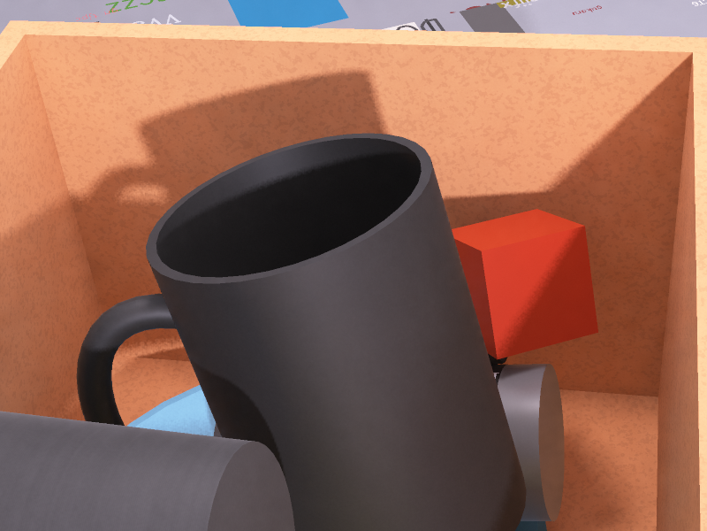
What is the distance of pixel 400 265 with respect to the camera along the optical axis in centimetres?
33.5

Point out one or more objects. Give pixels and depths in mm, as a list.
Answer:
- mug (331, 336): 333 mm

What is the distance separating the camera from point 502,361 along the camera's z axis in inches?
18.36

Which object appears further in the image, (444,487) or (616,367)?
(616,367)

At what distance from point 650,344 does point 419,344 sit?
0.212 metres

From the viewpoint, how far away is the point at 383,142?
380 millimetres

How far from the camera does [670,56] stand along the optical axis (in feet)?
1.453

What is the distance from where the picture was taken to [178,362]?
58.8cm

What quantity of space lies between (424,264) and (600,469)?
0.697 feet

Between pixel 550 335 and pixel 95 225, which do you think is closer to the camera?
pixel 550 335

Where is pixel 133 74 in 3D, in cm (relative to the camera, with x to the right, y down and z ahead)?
(-8.2, -7.1, 48.9)

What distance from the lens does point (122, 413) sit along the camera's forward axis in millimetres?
566

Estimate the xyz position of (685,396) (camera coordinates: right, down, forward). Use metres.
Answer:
(0.094, 0.037, 0.372)

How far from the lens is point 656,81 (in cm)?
45.0

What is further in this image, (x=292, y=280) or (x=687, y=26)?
(x=687, y=26)

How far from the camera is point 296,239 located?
16.03 inches

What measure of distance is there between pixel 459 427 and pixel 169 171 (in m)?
0.203

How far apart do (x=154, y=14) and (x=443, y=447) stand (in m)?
0.543
